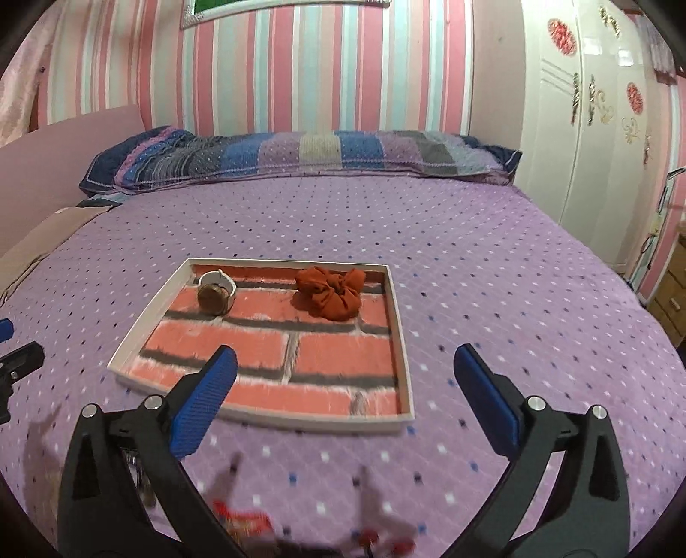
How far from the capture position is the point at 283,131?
1.44 m

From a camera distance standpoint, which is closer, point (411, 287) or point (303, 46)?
point (411, 287)

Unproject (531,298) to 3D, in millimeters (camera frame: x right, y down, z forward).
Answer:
(322, 42, 365)

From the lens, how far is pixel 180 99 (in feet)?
4.12

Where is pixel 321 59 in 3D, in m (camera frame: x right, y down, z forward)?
(-0.121, -1.267, 1.187)

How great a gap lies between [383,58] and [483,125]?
2.328ft

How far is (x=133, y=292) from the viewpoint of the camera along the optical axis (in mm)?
364

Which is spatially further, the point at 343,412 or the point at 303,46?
the point at 303,46

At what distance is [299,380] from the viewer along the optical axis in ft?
0.86

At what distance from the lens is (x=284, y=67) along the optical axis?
47.68 inches

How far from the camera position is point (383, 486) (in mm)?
167

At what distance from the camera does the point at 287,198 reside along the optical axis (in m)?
0.75

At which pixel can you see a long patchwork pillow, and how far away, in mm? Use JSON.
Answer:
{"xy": [300, 159], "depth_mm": 948}

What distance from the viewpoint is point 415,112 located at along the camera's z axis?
4.481 ft

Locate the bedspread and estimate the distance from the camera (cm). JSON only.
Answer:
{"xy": [515, 279], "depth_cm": 41.1}

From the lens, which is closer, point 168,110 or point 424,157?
point 424,157

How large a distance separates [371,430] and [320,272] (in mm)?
204

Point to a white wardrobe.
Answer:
(600,129)

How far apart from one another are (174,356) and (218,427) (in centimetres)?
11.7

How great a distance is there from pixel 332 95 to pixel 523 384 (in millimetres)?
1630
